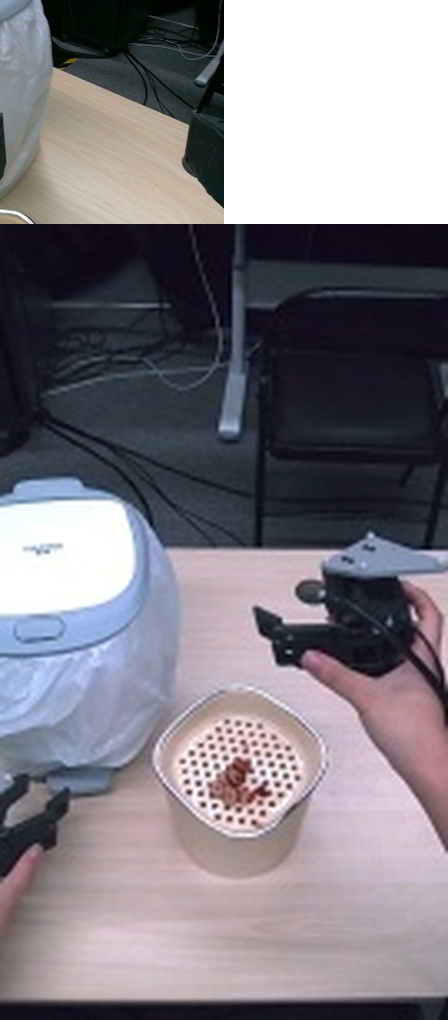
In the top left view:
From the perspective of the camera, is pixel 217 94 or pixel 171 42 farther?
pixel 171 42

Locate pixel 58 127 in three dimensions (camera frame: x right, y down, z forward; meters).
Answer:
(-0.099, 0.028, 0.435)

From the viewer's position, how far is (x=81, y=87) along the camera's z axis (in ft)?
1.746

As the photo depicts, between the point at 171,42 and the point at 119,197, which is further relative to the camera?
the point at 171,42

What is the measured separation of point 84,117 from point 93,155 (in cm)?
9.3

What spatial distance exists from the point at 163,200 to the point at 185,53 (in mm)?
1881

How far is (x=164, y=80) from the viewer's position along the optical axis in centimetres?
174.2

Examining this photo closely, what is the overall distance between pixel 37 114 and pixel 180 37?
217.6 cm

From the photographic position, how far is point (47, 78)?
240 mm

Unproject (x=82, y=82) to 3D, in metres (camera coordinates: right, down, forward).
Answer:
(-0.068, -0.067, 0.544)

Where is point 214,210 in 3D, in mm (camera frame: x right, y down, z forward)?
(140, 136, 361)

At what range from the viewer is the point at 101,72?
67.97 inches

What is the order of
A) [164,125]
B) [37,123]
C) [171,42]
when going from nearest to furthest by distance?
[37,123], [164,125], [171,42]

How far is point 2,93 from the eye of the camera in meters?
0.201

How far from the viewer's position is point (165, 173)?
39.4 cm

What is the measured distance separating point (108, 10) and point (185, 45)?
840mm

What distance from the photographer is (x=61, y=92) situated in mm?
508

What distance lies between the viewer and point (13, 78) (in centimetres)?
20.3

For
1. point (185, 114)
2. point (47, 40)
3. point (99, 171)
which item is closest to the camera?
point (47, 40)

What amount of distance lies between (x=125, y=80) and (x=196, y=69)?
57.2 cm

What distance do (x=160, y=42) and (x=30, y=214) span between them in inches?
80.69

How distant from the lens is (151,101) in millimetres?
1551

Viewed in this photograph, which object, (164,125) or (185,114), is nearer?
(164,125)
